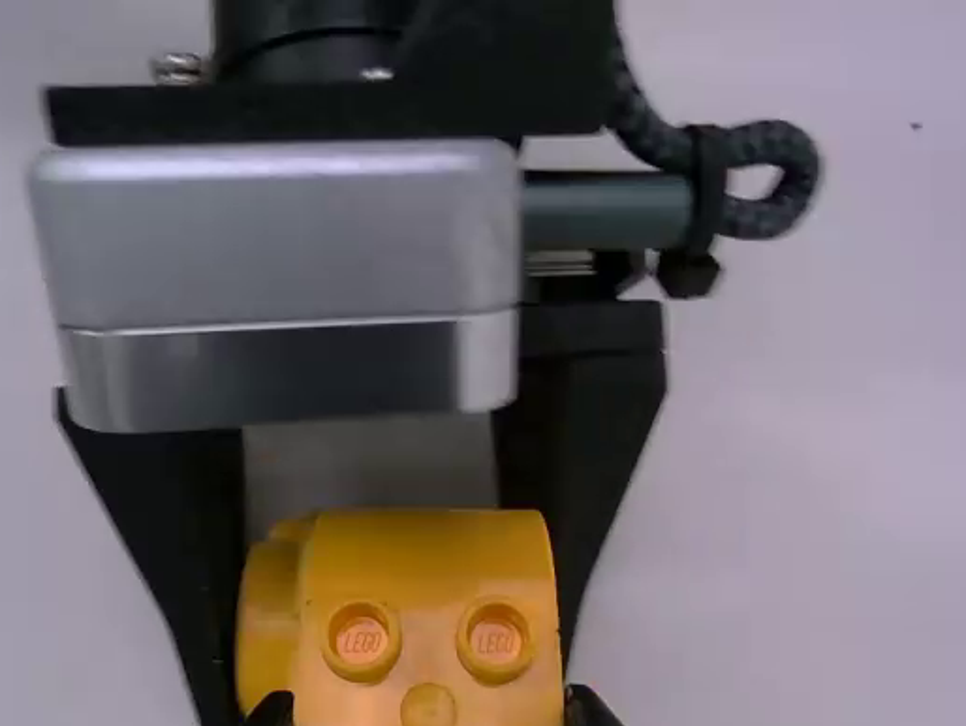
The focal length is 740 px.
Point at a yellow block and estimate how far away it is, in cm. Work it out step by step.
Location: (405, 625)
Edge pixels: (295, 716), (560, 700)
Size in the image = √((560 - 295)² + (716 - 700)²) = 265 px
Real size ≈ 3.1 cm
Distance = focal length · real size / size in the image = 740 · 3.1 / 265 = 8.7 cm
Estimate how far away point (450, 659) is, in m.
0.09
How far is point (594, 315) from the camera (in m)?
0.12
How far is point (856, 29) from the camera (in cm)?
31.4
